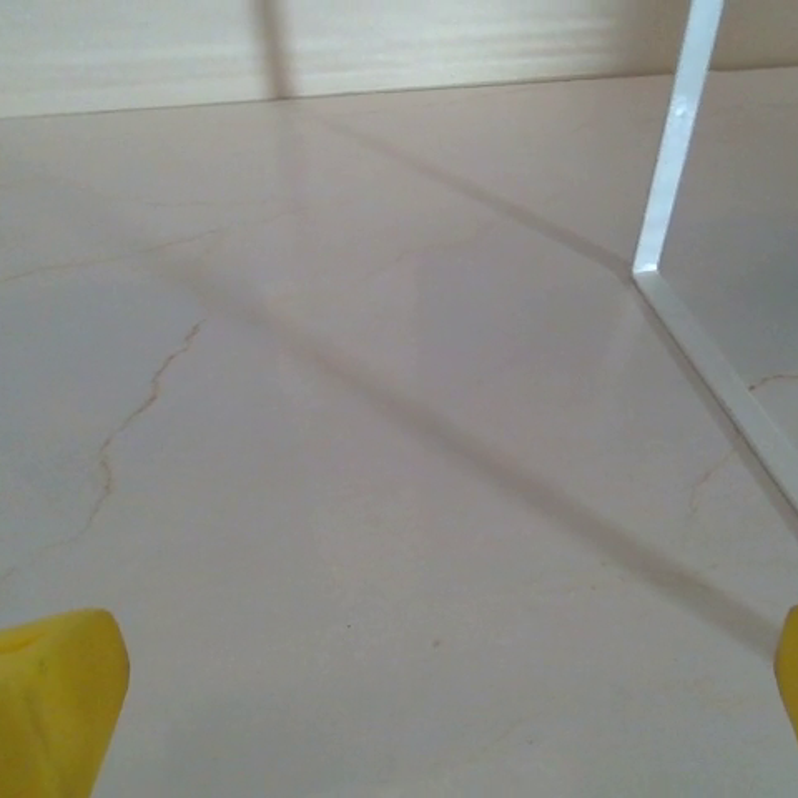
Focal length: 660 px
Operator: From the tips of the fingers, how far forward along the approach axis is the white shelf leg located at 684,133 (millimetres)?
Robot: 182
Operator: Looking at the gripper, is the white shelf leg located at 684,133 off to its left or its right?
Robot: right
